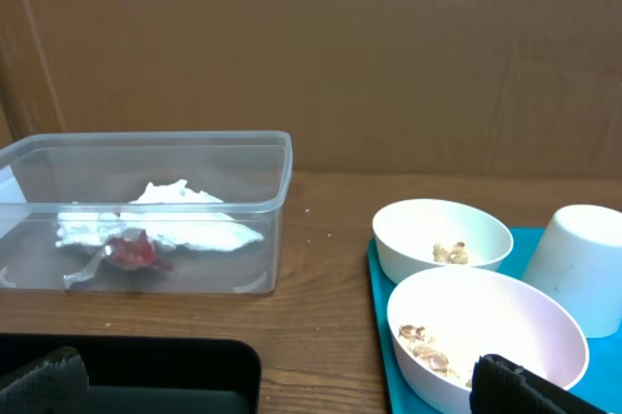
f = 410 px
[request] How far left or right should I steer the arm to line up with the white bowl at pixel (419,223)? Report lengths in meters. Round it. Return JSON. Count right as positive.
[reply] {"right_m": 0.15}
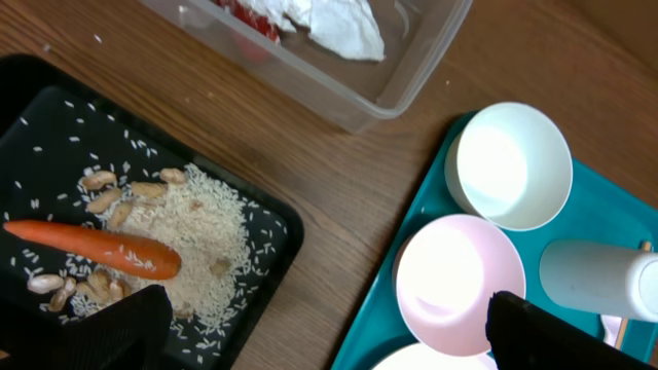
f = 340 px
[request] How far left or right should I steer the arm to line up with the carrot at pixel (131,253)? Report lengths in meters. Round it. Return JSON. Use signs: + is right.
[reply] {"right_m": -0.16}
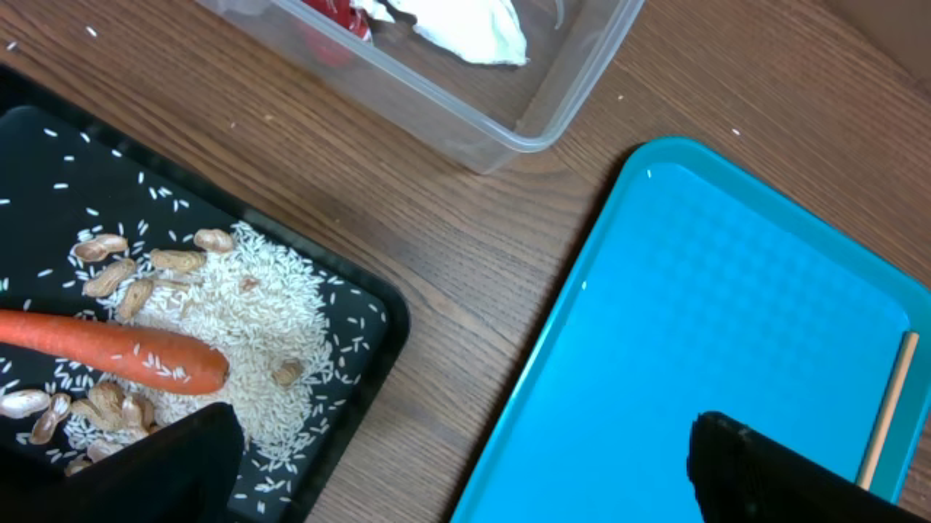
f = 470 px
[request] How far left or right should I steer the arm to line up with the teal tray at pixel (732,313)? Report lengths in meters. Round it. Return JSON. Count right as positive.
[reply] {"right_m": 0.20}
